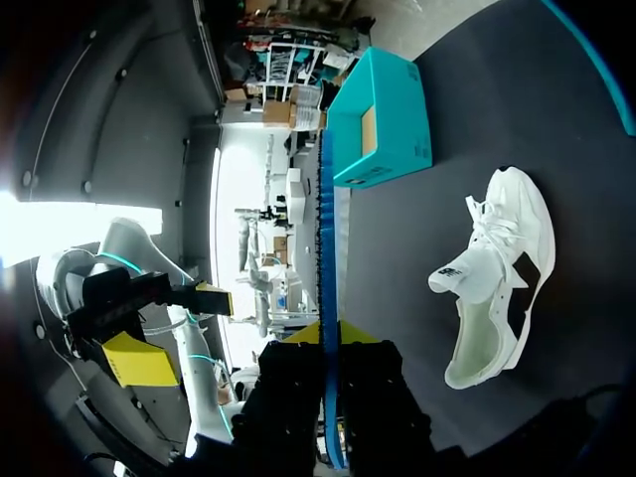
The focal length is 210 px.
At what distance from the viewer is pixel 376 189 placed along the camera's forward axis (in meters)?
0.633

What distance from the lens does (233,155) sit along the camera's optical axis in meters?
3.961

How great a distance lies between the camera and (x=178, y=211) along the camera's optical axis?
3.689 metres

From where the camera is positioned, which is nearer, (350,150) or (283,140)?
(350,150)

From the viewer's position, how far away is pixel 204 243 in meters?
4.096

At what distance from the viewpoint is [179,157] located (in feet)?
11.019

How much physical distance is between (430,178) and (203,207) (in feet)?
15.693

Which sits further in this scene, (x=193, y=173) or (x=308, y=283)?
(x=193, y=173)

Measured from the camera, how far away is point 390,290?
55.8 cm

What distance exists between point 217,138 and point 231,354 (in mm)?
5064

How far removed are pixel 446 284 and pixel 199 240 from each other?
195.58 inches

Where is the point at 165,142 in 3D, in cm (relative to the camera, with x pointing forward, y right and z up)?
(267.3, -316.9, 195.0)

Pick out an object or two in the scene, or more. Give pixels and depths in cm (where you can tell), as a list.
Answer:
- insole (328,257)
- shoe (497,278): 15.9 cm

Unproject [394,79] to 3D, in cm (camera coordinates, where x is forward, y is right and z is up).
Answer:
(33.5, 13.6, 36.2)

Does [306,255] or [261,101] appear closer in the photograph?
[306,255]

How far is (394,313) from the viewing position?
1.744ft

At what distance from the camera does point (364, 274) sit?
72.1cm

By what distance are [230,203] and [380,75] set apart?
4.456 m
